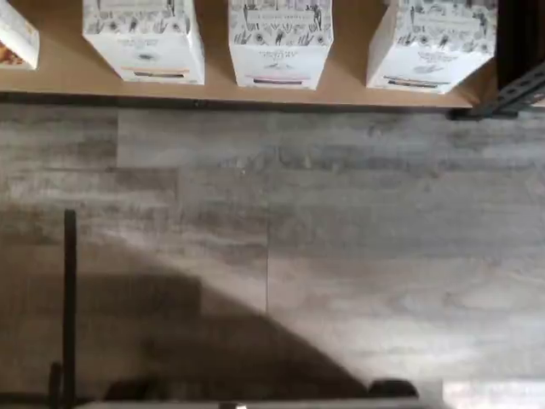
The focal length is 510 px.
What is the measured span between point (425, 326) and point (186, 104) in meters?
0.527

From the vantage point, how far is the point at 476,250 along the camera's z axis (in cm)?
84.5

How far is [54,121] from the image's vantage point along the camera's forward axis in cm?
84.0

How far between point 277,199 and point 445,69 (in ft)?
1.061

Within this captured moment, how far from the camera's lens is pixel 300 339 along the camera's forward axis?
32.55 inches

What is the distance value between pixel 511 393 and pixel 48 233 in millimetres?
788

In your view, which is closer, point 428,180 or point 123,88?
point 123,88

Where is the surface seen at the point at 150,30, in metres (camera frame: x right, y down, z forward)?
(-0.149, -0.211, 0.594)

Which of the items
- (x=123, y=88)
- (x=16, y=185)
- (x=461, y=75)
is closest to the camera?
(x=461, y=75)

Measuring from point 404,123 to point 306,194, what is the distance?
20.3 cm

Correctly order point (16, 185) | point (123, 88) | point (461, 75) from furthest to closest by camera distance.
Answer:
point (16, 185)
point (123, 88)
point (461, 75)

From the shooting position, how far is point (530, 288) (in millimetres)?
844

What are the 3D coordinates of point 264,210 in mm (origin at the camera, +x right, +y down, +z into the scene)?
(-25, -6, 839)

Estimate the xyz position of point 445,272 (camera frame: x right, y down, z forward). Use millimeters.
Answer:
(271, 95, 841)

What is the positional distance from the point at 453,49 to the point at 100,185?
0.565 metres

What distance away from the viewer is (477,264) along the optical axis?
2.767 feet

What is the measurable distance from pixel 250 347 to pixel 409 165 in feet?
1.290

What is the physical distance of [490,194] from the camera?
0.852 meters

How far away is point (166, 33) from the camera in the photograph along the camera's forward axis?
596mm

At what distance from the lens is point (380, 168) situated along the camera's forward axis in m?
0.849

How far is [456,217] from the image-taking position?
84.7 cm

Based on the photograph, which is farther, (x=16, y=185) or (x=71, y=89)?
(x=16, y=185)
